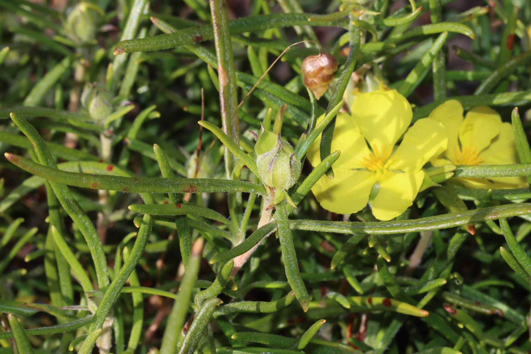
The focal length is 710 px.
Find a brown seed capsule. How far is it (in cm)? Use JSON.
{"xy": [318, 72], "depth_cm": 11.4}
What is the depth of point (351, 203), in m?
0.113
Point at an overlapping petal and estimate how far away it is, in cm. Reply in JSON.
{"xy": [344, 190], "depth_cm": 11.4}
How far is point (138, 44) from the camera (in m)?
0.108
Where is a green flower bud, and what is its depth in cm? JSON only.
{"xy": [276, 161], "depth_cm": 9.8}
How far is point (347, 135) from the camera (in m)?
0.119
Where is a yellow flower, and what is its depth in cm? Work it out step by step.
Pixel: (378, 155)
Opposite edges: (333, 212), (411, 110)
Size in the image = √((411 − 333)² + (212 − 110)²) = 128 px
Actual size ≈ 2.1 cm
Distance from the camera = focal length × actual size ÷ size in the image = 710 × 2.1 ÷ 128 = 11.6 cm
